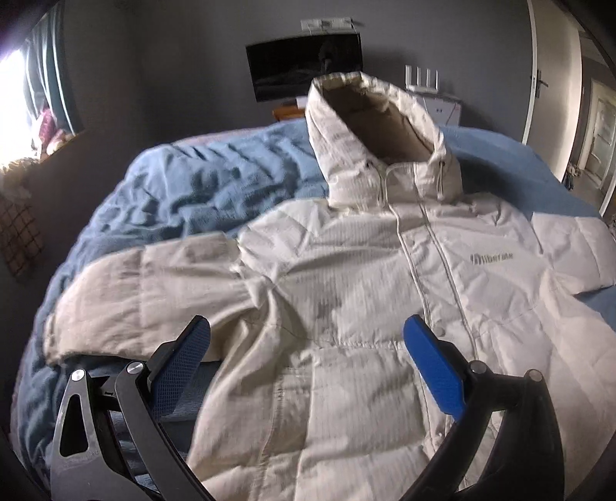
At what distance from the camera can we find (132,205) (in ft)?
1.650

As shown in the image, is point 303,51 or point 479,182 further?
point 303,51

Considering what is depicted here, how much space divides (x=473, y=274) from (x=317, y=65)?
147.3 centimetres

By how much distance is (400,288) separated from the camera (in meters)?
0.282

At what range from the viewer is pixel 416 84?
3.923 ft

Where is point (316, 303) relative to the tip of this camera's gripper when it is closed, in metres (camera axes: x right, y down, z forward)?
(0.011, 0.025, 0.145)

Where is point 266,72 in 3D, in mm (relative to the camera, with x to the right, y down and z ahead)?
(-262, -1150, 1178)

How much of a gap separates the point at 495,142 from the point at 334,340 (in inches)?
30.04

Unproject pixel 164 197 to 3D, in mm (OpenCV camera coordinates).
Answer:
(-364, -139, 512)

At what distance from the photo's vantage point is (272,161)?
53.8 centimetres

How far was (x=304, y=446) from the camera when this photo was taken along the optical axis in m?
0.152

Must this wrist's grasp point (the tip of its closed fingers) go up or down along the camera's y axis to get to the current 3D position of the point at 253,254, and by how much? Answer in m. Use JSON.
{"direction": "up", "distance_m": 0.032}

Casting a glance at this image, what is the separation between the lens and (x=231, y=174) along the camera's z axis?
0.512 meters

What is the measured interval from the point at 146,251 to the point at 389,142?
467 mm

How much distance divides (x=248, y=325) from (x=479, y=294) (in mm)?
293

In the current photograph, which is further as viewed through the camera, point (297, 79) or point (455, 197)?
point (297, 79)

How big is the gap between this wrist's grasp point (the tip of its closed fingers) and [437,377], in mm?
79

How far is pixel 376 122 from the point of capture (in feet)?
1.311

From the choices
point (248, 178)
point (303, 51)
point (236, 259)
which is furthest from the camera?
point (303, 51)

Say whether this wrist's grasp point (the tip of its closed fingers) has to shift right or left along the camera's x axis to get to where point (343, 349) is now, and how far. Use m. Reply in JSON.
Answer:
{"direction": "right", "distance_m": 0.039}

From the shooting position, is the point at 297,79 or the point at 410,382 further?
the point at 297,79

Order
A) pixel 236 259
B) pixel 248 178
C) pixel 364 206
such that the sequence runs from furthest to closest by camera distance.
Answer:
pixel 248 178, pixel 364 206, pixel 236 259

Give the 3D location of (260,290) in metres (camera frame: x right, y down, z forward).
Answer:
(-0.056, 0.044, 0.273)

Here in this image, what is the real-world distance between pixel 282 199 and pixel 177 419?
397 millimetres

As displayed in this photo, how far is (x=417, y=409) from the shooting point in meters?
0.173

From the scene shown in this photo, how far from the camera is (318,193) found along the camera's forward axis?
45.4 centimetres

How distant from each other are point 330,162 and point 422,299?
260 millimetres
